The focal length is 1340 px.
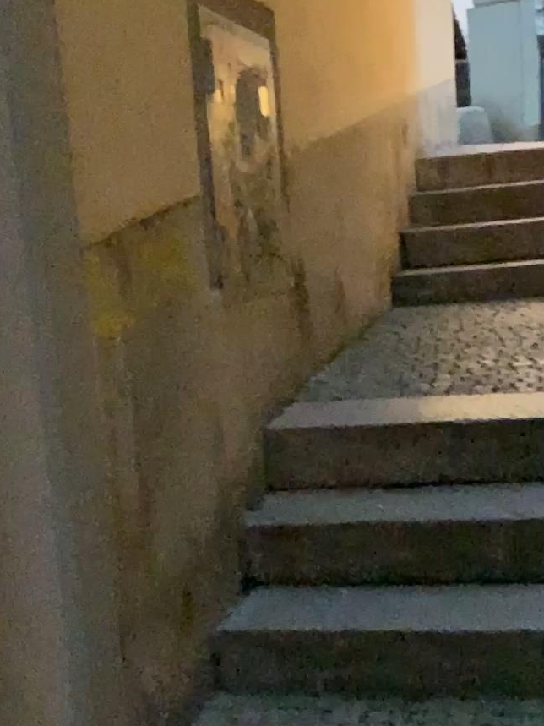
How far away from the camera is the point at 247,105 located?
140 inches

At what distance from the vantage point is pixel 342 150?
15.7ft

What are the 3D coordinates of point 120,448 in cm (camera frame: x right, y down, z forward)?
(-29, 16, 257)

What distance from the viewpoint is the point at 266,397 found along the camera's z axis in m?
3.77

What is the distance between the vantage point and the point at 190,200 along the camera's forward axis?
10.1 feet

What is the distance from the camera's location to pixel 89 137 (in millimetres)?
2487

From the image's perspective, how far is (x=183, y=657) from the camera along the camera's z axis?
115 inches

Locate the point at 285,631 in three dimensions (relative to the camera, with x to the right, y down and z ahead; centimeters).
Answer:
(3, 64, 317)

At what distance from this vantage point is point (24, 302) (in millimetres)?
2330

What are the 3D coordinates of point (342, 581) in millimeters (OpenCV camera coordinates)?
(176, 548, 3361)

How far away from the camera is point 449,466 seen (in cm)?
358

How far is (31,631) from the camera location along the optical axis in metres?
2.38
